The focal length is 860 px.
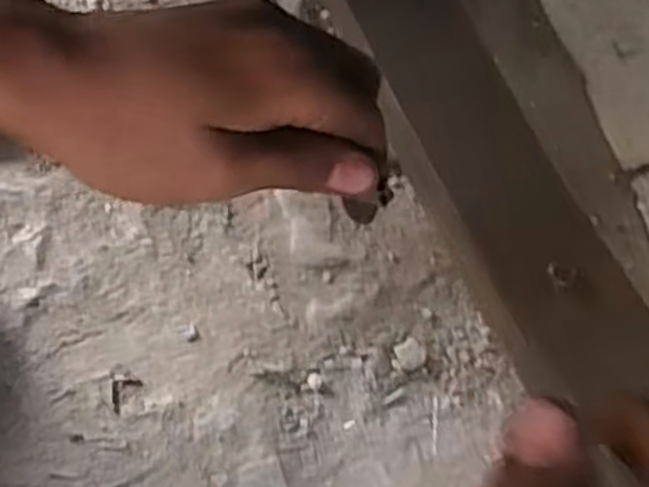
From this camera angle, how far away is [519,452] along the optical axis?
208mm

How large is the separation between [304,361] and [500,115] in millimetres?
262

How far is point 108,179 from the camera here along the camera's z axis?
0.269 metres

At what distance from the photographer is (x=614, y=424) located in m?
0.226

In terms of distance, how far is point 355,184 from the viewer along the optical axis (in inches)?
12.19

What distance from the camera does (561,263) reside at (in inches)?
18.11

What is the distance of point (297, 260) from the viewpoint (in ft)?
2.188

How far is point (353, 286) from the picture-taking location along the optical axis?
667mm

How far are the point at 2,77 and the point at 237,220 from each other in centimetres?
42.1

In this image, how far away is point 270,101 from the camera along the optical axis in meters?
0.274

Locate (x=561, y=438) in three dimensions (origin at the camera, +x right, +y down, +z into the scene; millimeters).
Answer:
(50, 42, 209)

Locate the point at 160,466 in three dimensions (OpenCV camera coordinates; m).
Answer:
(-0.121, 0.158, 0.621)

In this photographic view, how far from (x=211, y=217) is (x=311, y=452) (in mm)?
189

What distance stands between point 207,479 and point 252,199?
209 mm

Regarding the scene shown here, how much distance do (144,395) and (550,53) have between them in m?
0.436

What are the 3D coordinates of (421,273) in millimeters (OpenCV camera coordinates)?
(68, 21, 677)

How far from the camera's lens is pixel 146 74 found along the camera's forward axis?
26.2 cm
